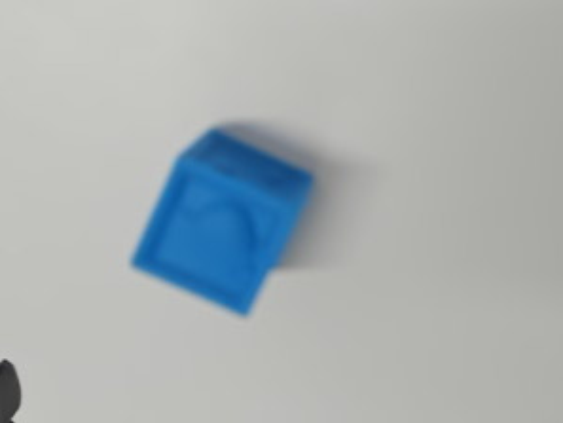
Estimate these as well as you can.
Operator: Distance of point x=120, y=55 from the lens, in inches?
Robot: 17.3 in
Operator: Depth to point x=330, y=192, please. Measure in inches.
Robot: 17.5 in
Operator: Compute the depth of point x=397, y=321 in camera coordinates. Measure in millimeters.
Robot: 459 mm
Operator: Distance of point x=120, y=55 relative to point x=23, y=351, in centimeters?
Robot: 15.7 cm
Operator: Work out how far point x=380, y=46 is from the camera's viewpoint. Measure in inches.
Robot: 16.5 in
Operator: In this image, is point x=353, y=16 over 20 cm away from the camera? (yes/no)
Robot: yes
